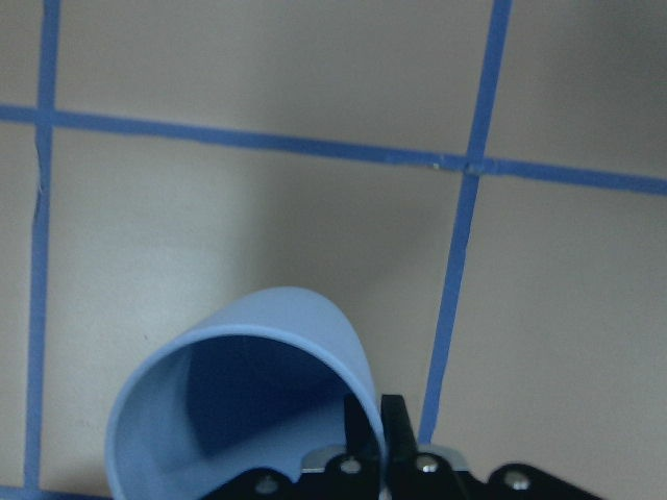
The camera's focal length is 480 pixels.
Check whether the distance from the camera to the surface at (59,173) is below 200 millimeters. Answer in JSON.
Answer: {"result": false}
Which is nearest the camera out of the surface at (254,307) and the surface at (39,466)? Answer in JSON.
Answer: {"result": "surface at (254,307)"}
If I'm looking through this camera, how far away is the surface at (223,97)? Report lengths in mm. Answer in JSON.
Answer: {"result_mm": 269}
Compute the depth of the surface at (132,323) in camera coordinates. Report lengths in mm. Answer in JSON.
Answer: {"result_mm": 286}
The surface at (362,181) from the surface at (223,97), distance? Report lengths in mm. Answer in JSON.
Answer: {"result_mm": 90}
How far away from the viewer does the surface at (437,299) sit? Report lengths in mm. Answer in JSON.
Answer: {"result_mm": 286}
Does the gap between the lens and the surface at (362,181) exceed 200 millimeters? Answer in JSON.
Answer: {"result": true}
